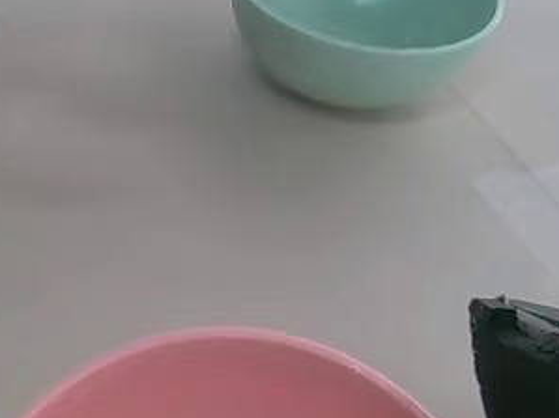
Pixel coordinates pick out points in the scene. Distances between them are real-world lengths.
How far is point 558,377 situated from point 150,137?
28.4cm

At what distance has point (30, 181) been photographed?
0.313 m

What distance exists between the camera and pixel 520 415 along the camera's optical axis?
0.091 meters

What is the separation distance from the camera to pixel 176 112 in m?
0.362

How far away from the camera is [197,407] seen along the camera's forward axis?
0.205 metres

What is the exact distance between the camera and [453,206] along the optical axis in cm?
35.9

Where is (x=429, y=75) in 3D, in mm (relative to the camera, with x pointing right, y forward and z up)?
(66, 355, 61)

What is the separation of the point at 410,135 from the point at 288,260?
110mm

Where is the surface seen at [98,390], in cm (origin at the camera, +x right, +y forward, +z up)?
(-4.6, 18.0, -4.6)

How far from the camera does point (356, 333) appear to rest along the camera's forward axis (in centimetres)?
29.6

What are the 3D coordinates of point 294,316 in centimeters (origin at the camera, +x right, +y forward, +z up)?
(0.5, 29.5, -4.3)

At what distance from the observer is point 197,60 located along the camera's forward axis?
393 millimetres

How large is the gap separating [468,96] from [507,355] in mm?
340

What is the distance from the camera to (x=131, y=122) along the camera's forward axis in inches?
13.82

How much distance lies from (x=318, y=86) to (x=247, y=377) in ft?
0.625

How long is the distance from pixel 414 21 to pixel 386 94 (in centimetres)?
7.5

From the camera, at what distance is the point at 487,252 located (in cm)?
34.4

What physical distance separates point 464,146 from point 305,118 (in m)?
0.080
